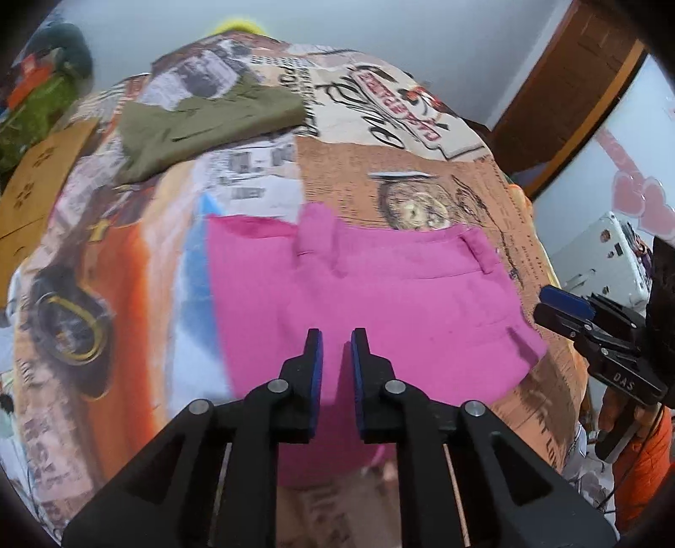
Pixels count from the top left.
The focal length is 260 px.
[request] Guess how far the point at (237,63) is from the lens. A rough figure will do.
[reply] 16 in
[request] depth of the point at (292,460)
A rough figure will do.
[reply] 4 in
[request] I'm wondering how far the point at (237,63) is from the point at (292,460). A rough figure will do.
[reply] 26 in
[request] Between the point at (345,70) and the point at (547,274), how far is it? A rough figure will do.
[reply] 24 in
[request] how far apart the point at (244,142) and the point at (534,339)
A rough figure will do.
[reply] 16 in
